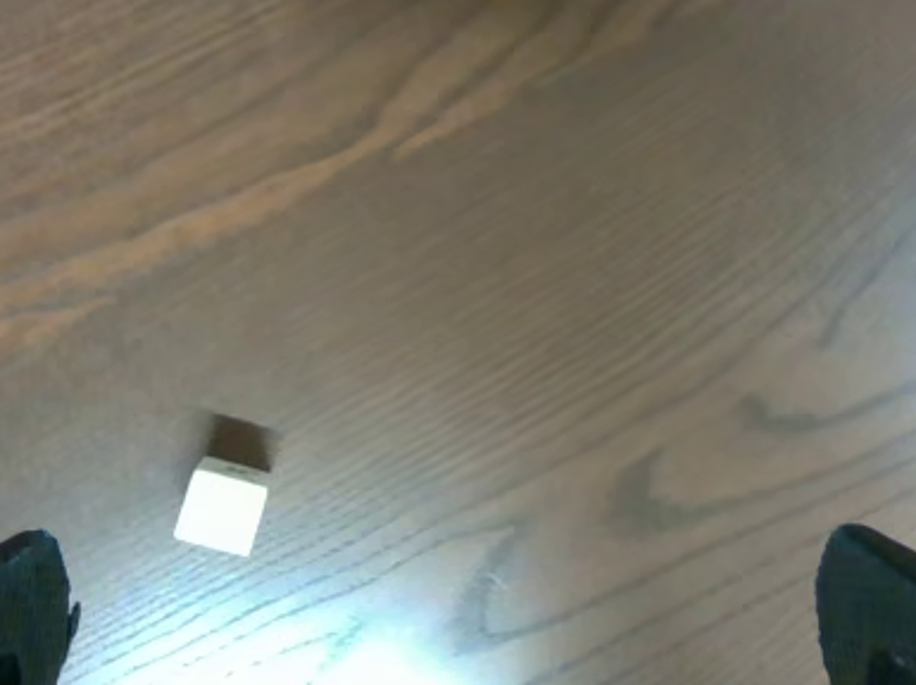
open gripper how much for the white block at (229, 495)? 3.1 centimeters wide.
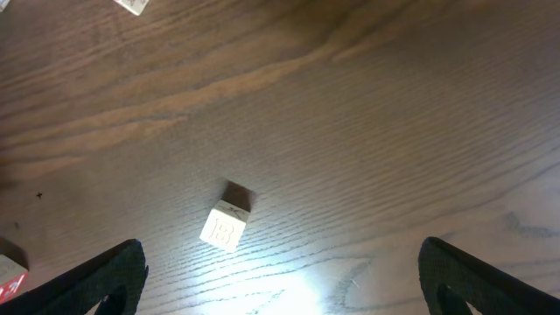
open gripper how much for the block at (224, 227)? 3.1 centimeters wide.
